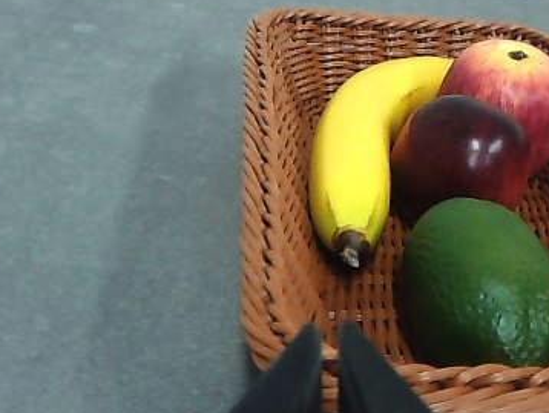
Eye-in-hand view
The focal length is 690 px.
the avocado at (486, 284) distance to camera (centimetres) = 23.7
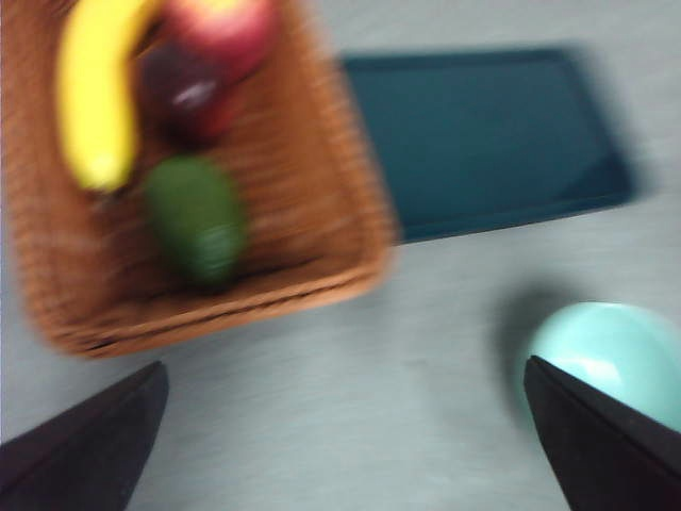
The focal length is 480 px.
pixel (29, 221) distance to camera (centimetres) = 24.0
